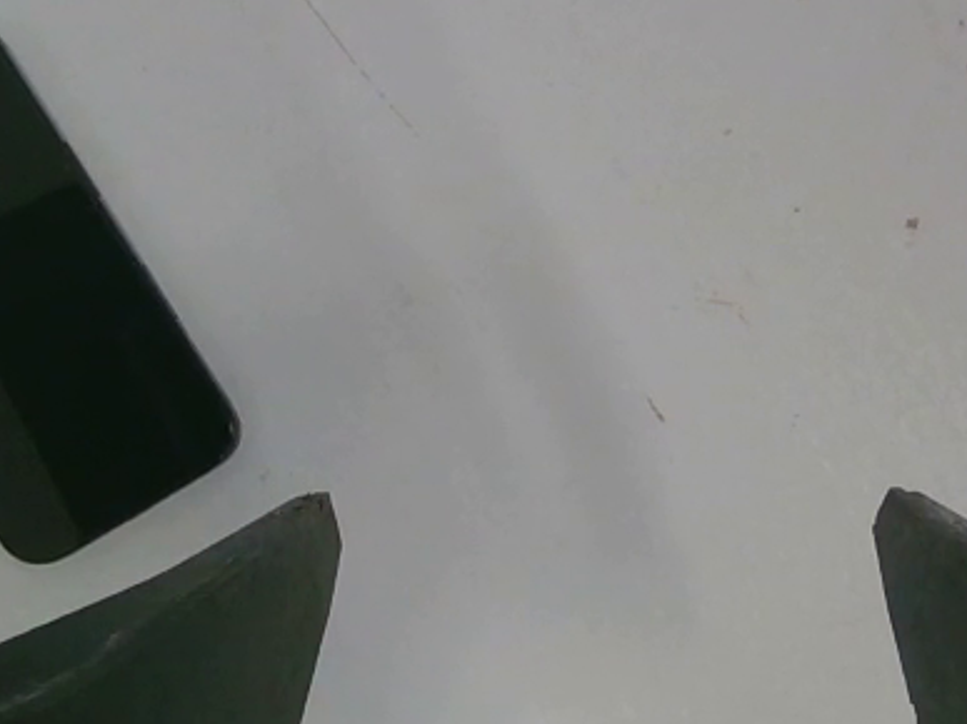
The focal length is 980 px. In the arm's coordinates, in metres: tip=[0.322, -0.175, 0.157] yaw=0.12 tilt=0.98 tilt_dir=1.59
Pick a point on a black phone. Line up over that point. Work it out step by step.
Black phone: at (16, 285)
Where the gripper would land: (545, 495)
Offset right in the picture: about -0.148 m
Offset up in the picture: about 0.059 m
Picture right, in the arm's axes = (cos(yaw), sin(yaw)) = (cos(0.12), sin(0.12)) = (0.993, 0.120)
Picture up, in the arm's axes = (-sin(yaw), cos(yaw)) = (-0.120, 0.993)
Move = offset right * picture right + offset up * picture up = -0.148 * (0.993, 0.120) + 0.059 * (-0.120, 0.993) = (-0.154, 0.041) m
New position = tip + move = (0.322, -0.175) + (-0.154, 0.041) = (0.168, -0.134) m
Distance to move = sqrt((-0.154)^2 + 0.041^2) = 0.159 m
Lined up already (within 0.02 m)? 0.159 >= 0.02, so no
